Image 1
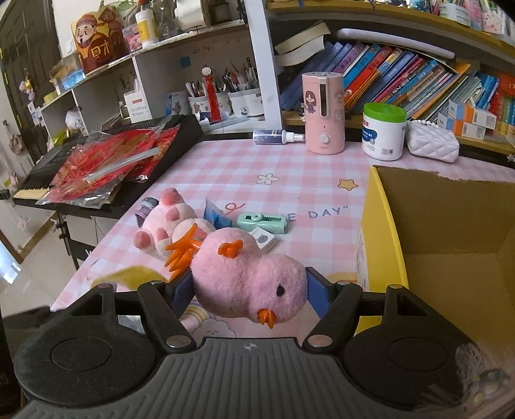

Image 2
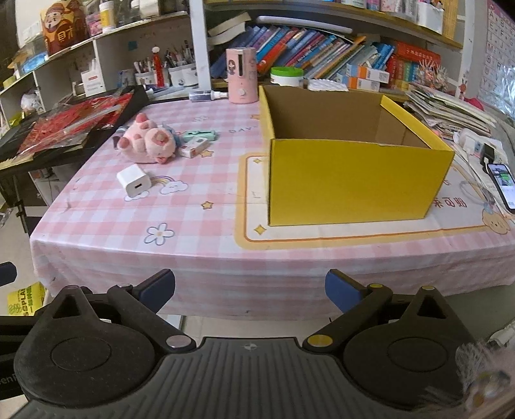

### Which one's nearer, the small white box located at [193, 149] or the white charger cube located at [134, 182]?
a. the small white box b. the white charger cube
b

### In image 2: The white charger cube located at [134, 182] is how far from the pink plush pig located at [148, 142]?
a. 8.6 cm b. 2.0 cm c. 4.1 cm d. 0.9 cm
a

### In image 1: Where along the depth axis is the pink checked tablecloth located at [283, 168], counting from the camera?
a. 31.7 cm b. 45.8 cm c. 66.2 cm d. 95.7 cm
b

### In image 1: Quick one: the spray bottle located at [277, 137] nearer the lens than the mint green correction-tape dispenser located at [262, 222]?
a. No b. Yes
a

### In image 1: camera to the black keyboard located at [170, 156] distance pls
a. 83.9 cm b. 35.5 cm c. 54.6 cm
c

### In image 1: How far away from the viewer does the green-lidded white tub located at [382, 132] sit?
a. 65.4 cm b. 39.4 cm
b

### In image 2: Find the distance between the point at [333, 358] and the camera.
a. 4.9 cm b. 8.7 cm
a

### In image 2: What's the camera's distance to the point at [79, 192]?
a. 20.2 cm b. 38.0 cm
b

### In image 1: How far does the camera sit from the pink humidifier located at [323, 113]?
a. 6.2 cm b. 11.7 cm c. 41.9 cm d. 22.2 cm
c

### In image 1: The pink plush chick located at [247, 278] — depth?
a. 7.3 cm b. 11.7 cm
b

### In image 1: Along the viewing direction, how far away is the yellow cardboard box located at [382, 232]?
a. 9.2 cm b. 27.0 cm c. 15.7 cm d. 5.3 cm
c

